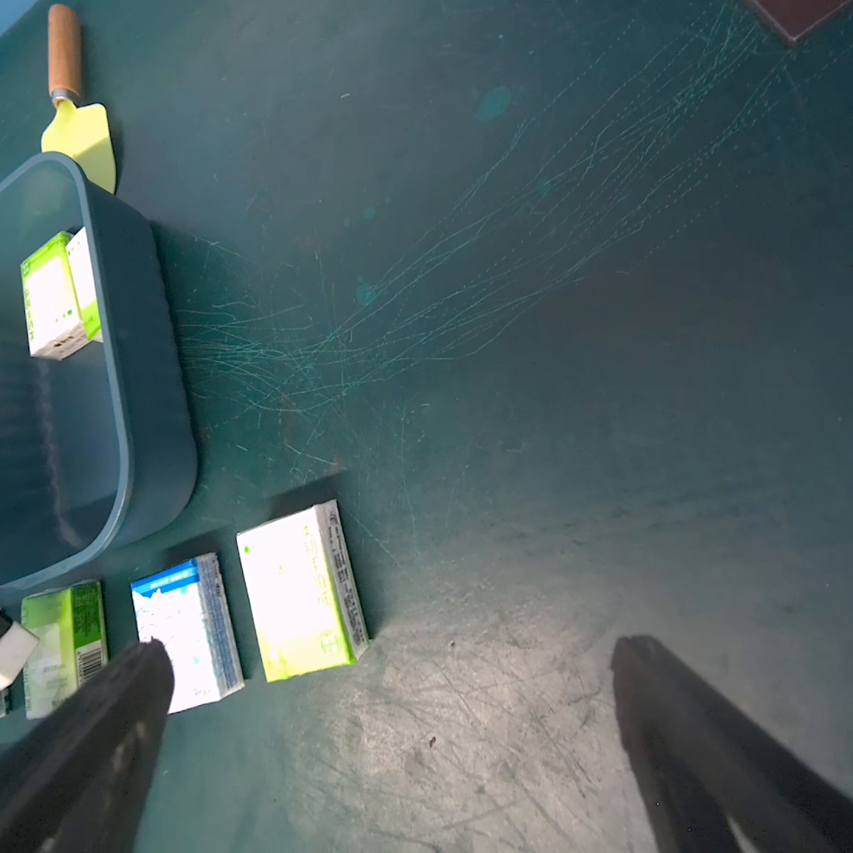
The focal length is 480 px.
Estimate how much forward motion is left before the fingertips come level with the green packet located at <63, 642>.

15.1cm.

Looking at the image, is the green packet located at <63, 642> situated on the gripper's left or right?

Left.

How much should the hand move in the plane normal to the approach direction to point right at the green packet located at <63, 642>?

Left: 21.0cm, then down: 18.2cm.

